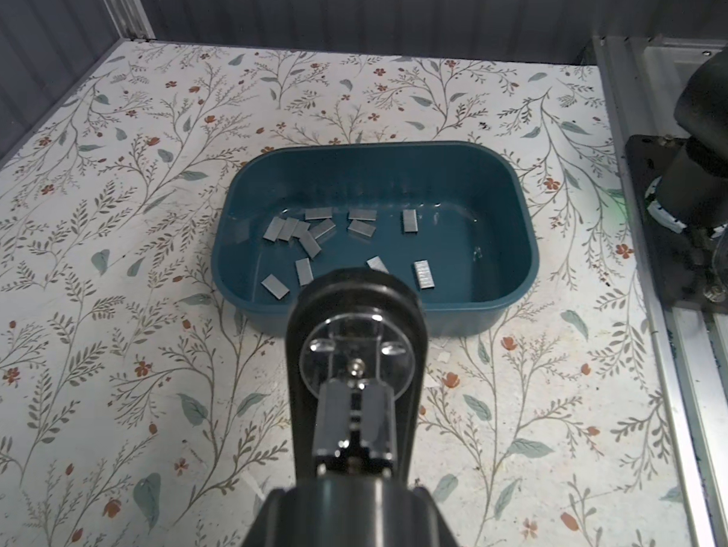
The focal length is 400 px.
**Quick one: depth of point <282, 494> in cm? Format: JSON**
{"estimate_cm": 6.3}

**depth from camera for point <516, 433>
I need it in cm. Format: JSON**
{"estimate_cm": 29.4}

**the depth at point <232, 9> in cm? Format: JSON**
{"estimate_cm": 64.9}

**Where along the depth axis is point <216, 483>, counting from the camera in cm? Format: JSON**
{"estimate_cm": 27.9}

